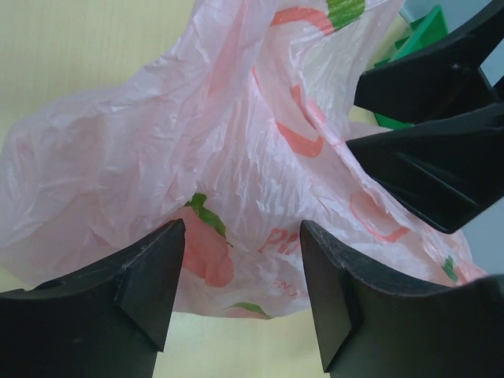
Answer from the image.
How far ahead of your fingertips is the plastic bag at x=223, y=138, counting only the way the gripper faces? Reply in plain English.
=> About 1.9 cm, forward only.
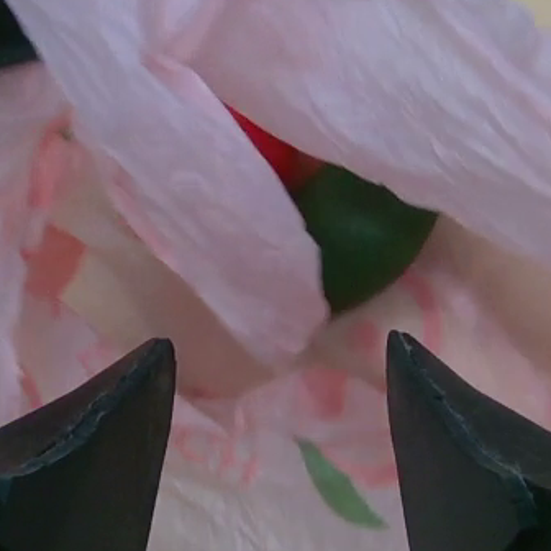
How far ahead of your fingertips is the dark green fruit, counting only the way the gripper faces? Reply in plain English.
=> About 9.0 cm, forward only.
